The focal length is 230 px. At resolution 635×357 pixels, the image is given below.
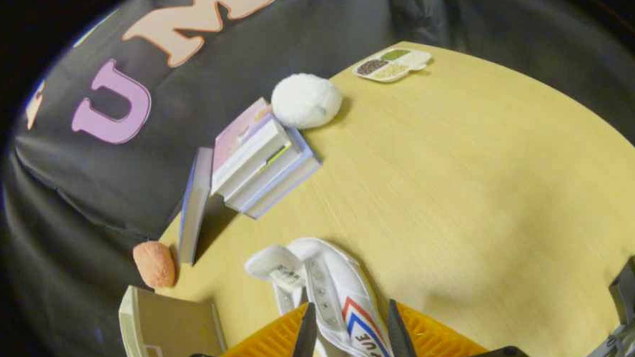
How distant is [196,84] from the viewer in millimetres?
559

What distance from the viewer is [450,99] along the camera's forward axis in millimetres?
320

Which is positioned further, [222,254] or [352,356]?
[222,254]

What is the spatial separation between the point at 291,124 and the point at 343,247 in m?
0.283

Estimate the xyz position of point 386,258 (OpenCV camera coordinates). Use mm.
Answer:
(76, 101, 237)

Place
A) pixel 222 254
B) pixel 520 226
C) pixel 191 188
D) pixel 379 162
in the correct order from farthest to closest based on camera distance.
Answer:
pixel 222 254, pixel 191 188, pixel 379 162, pixel 520 226

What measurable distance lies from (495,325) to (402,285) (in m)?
0.112

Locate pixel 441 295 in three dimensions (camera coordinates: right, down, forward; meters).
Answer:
(0.119, 0.127, 0.177)

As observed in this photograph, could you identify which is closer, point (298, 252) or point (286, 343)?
point (286, 343)

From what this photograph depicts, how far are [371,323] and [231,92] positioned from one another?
70.0 cm

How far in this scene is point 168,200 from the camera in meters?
0.759

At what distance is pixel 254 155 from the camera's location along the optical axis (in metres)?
0.365

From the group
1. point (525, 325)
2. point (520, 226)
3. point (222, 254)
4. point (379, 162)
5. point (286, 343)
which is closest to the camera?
point (286, 343)

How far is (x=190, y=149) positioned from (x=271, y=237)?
20.42 inches

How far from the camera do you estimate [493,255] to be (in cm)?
16.8

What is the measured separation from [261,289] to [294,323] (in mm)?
251

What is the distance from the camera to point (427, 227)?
23.0cm

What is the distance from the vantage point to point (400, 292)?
0.204 meters

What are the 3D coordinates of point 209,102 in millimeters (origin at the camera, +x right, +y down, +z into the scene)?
(-321, -268, 613)

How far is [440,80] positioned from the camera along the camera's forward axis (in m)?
0.363

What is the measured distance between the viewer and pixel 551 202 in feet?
0.505

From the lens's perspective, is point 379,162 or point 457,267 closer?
point 457,267

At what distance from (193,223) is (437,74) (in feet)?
1.886
